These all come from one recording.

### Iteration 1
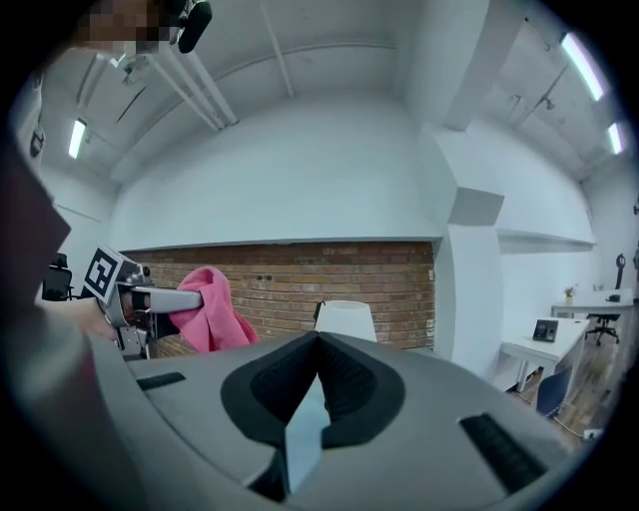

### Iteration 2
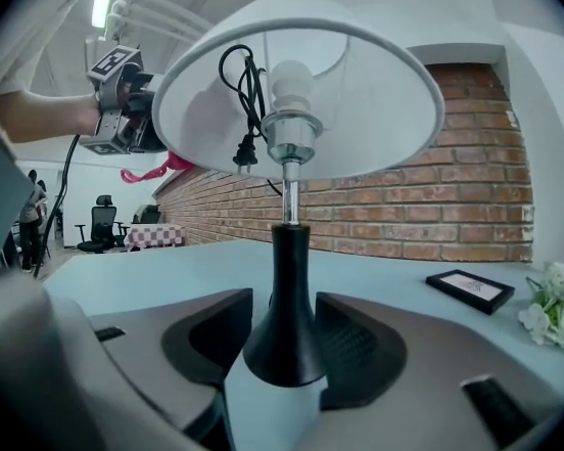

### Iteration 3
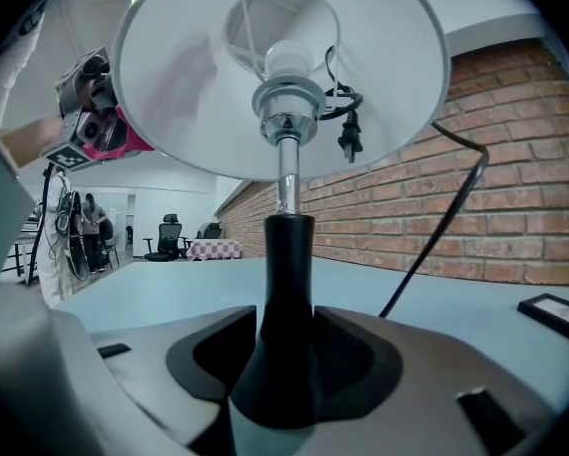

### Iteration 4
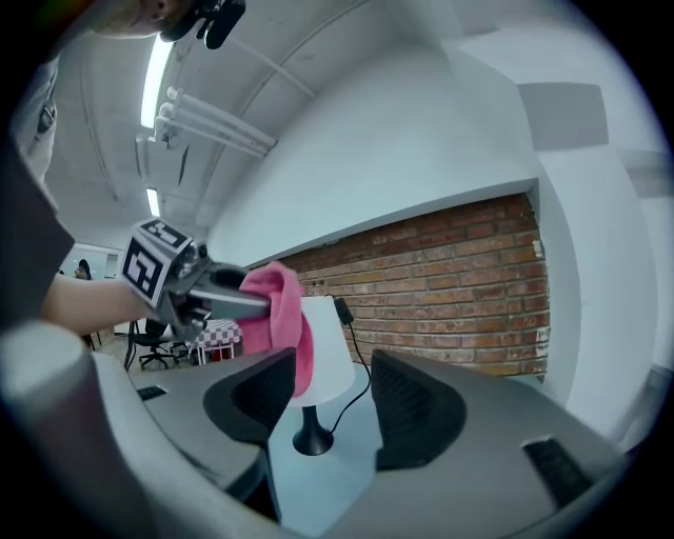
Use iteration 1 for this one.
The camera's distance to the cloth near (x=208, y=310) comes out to 164 millimetres.
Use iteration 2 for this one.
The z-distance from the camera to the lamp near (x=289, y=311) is 88 millimetres.
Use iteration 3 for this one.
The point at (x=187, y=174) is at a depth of 4114 millimetres.
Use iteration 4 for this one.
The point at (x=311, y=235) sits 861 millimetres from the camera.
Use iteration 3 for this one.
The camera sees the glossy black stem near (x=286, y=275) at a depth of 85 millimetres.
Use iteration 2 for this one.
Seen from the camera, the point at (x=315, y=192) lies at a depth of 598 millimetres.
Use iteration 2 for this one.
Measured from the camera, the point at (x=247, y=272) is 377 millimetres away.
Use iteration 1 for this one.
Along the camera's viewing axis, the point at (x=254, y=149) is 1031 millimetres out.
